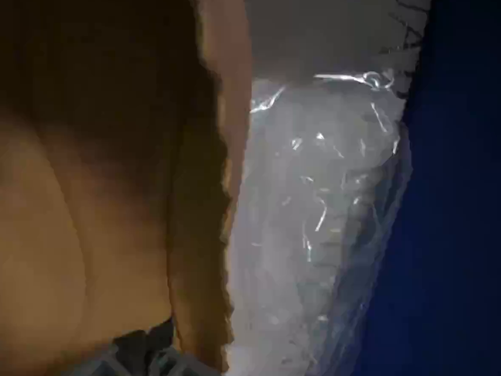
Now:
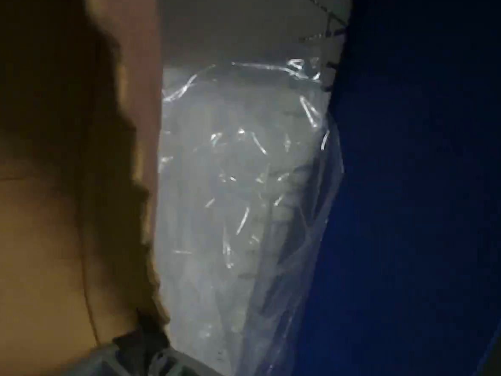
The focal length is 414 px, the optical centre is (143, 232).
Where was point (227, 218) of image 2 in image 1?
[305, 215]
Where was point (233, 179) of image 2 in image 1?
[311, 179]
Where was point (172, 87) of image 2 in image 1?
[260, 97]
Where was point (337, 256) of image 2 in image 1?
[405, 253]
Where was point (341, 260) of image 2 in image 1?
[409, 256]
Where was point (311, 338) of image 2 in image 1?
[376, 328]
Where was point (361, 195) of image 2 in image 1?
[431, 198]
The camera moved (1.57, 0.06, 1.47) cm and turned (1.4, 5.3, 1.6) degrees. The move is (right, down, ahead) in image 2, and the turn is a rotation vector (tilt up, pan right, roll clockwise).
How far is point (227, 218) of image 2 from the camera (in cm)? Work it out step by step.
Same point in image 1: (305, 215)
Lens distortion: small
Without the rotation = (305, 215) rotated by (-1.4, -5.3, -1.6) degrees = (262, 222)
Disparity in x = 262 - 227 = 35 px
Pixels from centre = 262 - 143 = 119 px
Depth = (focal length × move right - pixels from centre × move ahead) / disparity = (414 × 1.57 - 119 × 1.47) / 35 = (649.98 - 174.93) / 35 = 475.05 / 35 = 13.6 cm
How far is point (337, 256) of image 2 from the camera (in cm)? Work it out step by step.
Same point in image 1: (405, 253)
Lens distortion: too large to triangulate
Depth by eye ≈ 12.4 cm
